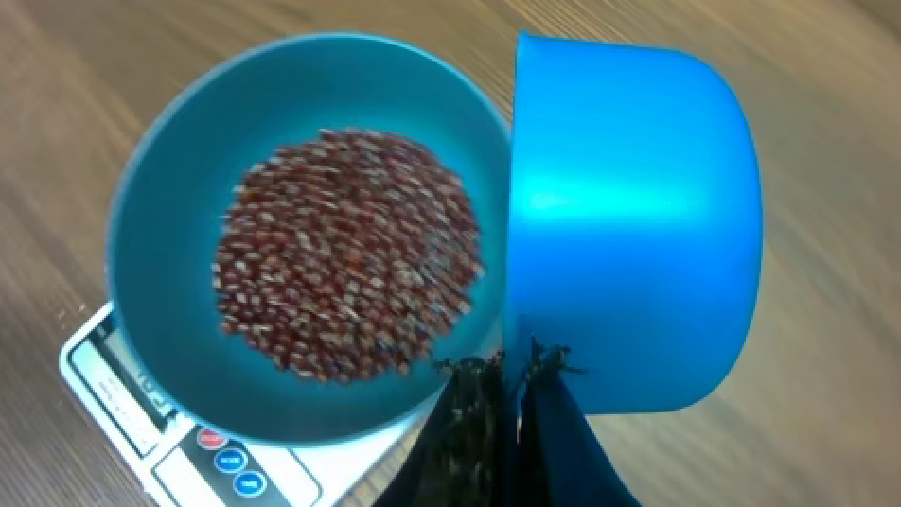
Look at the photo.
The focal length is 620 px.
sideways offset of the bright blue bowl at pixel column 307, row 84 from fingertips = 0.103 meters to the left
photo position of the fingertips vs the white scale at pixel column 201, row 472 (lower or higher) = higher
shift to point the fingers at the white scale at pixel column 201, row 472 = 0.153 meters to the left, 0.180 meters down
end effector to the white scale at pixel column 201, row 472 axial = 0.130 meters
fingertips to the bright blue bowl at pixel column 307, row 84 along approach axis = 0.205 meters
